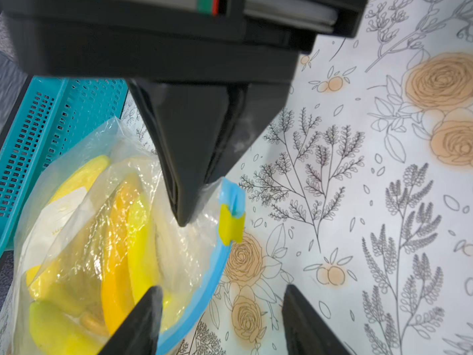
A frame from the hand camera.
**Question:** How far should the end effector advance along its axis to be level with the basket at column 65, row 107? Round it.
**Answer:** about 0.26 m

**Question:** is the basket on the gripper's right side
(yes/no)
**Answer:** no

**Question:** What vertical jog, in the tool frame, puts the fingertips in line with the basket? Round it.
**Answer:** up: 0.02 m

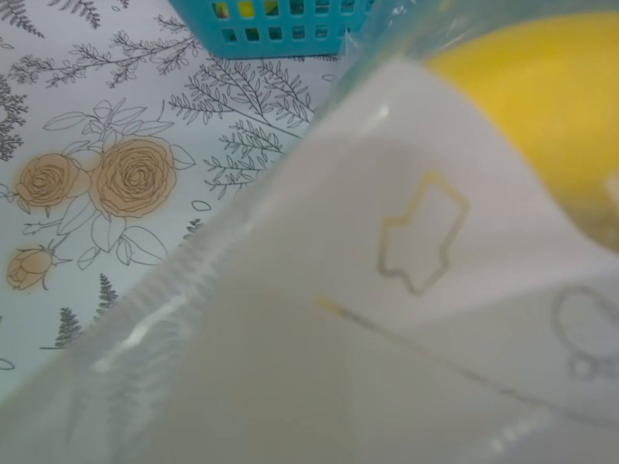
**Question:** How far should the end effector advance along its axis to be level with the teal basket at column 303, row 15? Round it.
**Answer:** about 0.12 m

**Question:** What vertical jog, in the tool frame, puts the fingertips in line with the teal basket? Round it.
**Answer:** up: 0.12 m

